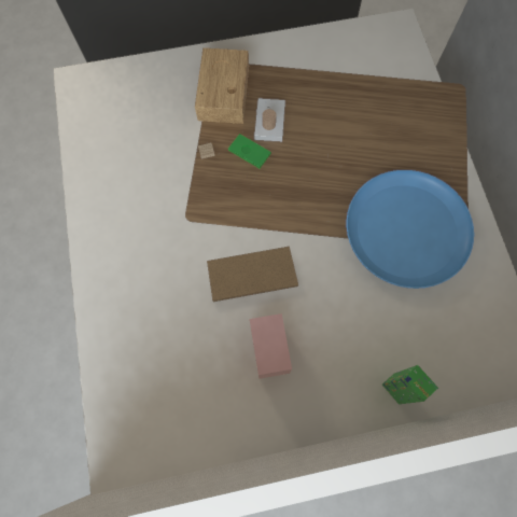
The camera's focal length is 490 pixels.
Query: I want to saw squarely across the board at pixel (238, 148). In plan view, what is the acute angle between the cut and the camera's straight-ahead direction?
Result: 34 deg
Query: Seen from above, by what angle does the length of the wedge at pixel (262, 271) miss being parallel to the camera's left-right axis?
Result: 10 deg
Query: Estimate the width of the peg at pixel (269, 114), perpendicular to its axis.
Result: 0.027 m
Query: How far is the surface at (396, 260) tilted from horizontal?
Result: 0 deg
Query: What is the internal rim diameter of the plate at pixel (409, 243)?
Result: 0.228 m
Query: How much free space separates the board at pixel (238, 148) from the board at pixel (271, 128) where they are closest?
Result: 0.009 m
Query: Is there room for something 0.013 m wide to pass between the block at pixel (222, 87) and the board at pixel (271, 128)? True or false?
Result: True
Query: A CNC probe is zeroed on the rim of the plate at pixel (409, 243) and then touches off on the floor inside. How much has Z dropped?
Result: 0.018 m
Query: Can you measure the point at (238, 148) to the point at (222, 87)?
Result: 0.122 m
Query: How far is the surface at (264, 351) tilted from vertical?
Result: 90 deg
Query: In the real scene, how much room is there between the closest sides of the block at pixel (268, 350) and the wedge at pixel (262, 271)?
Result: 0.057 m
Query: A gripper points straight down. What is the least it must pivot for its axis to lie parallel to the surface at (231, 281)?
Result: 80 deg
